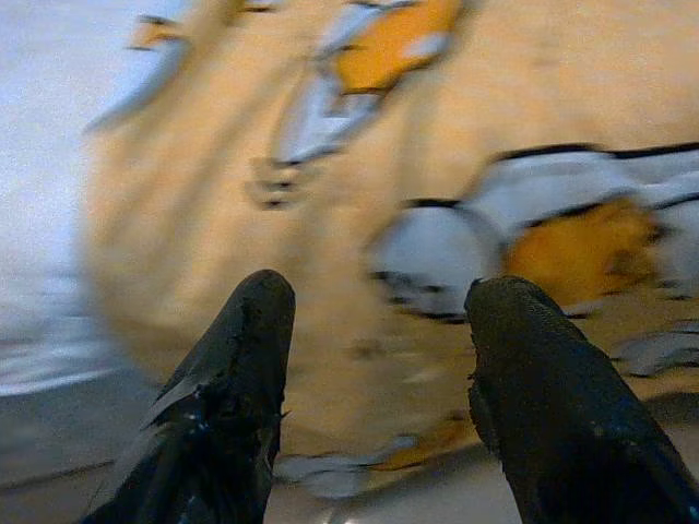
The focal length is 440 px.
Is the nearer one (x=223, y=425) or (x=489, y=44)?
(x=223, y=425)

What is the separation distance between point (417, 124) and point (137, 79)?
23.1cm

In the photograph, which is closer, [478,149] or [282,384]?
[282,384]

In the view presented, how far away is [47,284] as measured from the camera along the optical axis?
0.333 m

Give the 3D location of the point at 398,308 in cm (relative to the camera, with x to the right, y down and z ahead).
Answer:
(3.6, 3.7, 32.6)

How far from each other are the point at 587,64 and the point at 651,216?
0.383 feet

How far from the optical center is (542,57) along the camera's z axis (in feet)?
1.043

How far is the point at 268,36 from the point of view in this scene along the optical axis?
1.235 feet

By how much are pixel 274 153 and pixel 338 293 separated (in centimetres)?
10.7

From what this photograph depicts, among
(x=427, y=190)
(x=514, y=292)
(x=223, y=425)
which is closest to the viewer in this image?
(x=223, y=425)

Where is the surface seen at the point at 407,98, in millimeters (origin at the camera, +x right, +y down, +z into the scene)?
(42, -112, 309)

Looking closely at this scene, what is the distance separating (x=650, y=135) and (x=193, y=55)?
34.7 cm

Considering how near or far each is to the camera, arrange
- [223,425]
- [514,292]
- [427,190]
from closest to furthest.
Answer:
[223,425]
[514,292]
[427,190]

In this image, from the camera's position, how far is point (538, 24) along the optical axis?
13.11 inches

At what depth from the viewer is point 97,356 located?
34.4 cm

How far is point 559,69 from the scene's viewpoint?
312 mm

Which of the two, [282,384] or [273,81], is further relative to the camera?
[273,81]

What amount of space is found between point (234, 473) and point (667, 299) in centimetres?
41.3

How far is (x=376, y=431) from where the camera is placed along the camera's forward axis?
0.424 meters

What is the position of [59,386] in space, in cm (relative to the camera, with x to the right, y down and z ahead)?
(-23.3, 10.4, 35.5)

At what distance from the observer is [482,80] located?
31.4 centimetres

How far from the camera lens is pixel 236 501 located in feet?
0.210
